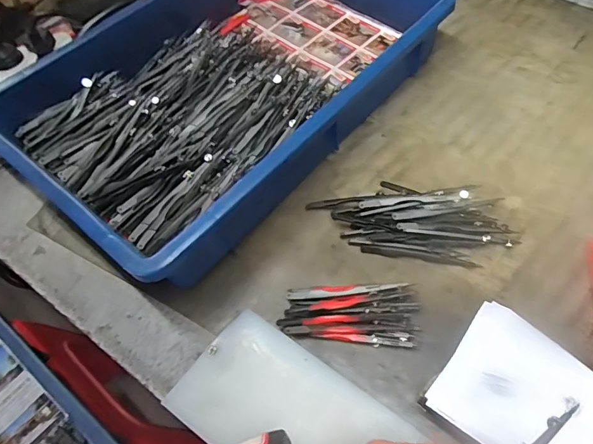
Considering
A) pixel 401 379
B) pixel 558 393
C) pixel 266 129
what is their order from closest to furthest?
pixel 558 393, pixel 401 379, pixel 266 129

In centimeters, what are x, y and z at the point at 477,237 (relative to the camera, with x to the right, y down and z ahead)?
(16.5, 1.4, 37.5)

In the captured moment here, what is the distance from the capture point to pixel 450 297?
1.174 ft

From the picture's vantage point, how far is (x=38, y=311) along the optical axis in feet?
3.833

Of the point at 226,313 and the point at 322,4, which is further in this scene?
the point at 322,4

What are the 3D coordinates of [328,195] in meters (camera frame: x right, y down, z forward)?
(0.033, -0.026, 0.429)

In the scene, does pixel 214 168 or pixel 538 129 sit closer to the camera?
pixel 214 168

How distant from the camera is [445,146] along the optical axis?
445 mm

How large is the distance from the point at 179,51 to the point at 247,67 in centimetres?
10.6

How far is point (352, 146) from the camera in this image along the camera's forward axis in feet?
1.500

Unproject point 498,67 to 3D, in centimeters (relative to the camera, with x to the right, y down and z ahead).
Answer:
(24.3, -18.7, 49.0)

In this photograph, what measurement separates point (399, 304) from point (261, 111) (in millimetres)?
227

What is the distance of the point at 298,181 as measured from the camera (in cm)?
43.3

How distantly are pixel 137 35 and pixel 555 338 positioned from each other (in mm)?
527

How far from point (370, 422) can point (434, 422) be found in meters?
0.049

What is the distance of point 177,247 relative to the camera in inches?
13.41

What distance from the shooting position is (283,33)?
0.567m

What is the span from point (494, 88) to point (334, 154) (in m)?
0.208

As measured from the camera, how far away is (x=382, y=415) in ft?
1.051

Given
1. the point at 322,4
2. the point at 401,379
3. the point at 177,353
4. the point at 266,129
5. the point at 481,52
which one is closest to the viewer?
the point at 401,379

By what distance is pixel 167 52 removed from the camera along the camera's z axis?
523 millimetres

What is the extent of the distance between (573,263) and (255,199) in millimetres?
285

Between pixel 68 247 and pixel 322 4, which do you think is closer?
pixel 68 247
